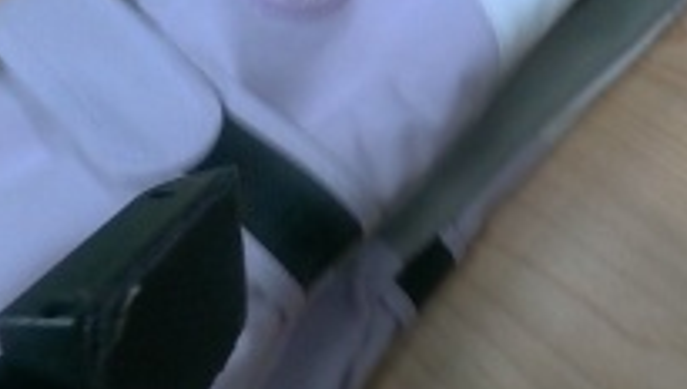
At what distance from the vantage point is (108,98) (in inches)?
5.80

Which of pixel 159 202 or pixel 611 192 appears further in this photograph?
pixel 611 192

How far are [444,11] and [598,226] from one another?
0.080 meters

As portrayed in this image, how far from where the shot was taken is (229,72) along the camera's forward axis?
14.7 cm

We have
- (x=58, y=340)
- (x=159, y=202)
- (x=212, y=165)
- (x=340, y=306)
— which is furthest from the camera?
(x=340, y=306)

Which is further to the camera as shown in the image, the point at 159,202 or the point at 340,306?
the point at 340,306

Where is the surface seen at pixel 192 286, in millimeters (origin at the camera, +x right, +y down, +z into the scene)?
(-16, 10, 83)

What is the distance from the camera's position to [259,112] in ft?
0.464

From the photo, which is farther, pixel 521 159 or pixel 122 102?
pixel 521 159

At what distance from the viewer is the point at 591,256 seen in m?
0.189

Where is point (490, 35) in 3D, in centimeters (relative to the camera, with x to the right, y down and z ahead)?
(3.1, -3.3, 14.9)

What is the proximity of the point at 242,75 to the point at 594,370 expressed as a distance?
110 millimetres

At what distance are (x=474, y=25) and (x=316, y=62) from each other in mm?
33

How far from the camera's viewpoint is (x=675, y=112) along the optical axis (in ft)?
0.679

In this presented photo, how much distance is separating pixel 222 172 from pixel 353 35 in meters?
0.070

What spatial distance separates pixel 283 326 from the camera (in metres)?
0.128

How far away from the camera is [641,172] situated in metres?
0.199

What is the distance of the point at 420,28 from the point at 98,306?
10.1 centimetres

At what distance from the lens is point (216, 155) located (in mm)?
138

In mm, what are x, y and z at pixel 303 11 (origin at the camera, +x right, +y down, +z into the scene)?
(-8, -38, 155)

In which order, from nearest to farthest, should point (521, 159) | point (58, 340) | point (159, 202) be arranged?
point (58, 340) → point (159, 202) → point (521, 159)

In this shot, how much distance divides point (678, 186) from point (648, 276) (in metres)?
0.030

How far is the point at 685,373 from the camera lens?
17.1 centimetres
